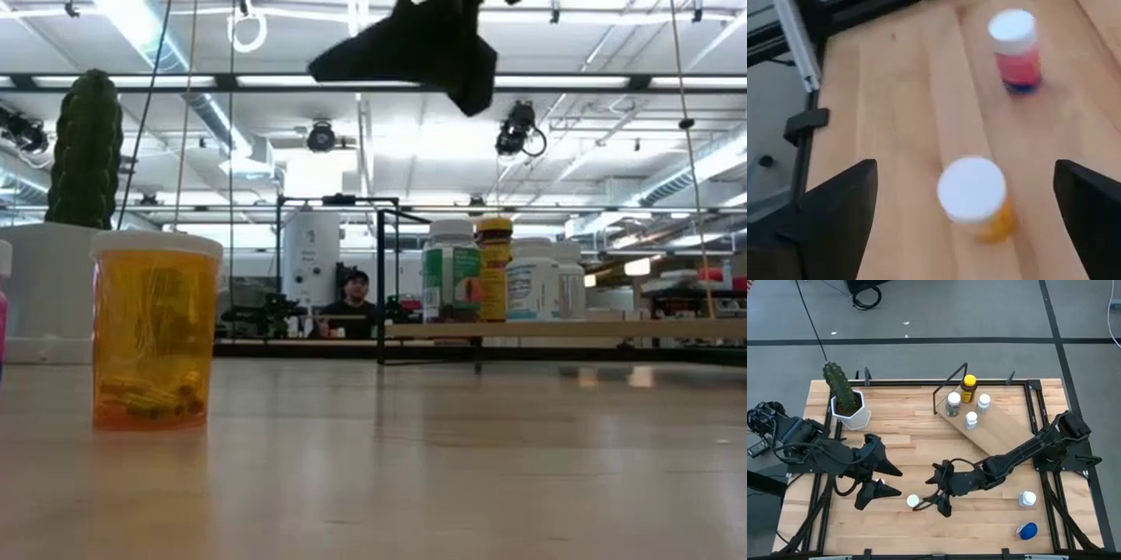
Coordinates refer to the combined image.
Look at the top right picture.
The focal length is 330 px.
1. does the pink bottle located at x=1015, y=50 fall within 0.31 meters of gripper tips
yes
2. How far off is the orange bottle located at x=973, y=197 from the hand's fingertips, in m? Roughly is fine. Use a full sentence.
From the fingertips, the distance to the orange bottle located at x=973, y=197 comes to 0.11 meters.
